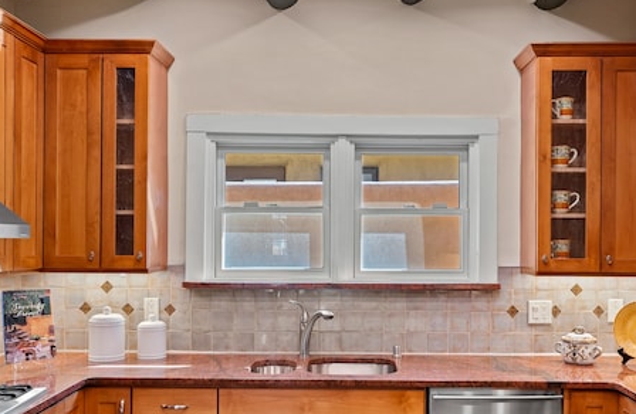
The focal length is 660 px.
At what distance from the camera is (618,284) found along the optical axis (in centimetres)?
335

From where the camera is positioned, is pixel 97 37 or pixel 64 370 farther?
pixel 97 37

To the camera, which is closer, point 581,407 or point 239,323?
point 581,407

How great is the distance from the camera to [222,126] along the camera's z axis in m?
3.39

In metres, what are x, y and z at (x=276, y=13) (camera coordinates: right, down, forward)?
(-0.22, -1.00, 3.47)

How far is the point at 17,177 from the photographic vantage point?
115 inches

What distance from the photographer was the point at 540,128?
3110 mm

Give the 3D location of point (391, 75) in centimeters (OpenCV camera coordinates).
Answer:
(38, -68, 343)

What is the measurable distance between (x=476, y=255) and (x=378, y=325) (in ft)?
2.03

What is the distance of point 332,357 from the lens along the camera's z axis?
3.30m

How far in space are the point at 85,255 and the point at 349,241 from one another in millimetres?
1282

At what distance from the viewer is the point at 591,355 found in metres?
3.04

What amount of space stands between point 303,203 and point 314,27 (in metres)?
0.91

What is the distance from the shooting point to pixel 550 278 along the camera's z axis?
3370 mm

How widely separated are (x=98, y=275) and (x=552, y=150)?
235 cm

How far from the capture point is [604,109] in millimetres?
3076

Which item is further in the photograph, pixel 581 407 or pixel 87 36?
pixel 87 36

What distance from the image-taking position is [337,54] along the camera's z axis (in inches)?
136

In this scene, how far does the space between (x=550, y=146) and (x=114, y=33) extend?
227 centimetres

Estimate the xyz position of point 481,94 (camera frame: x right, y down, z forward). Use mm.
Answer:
(846, -581, 3409)

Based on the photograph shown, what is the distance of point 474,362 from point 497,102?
1323 mm
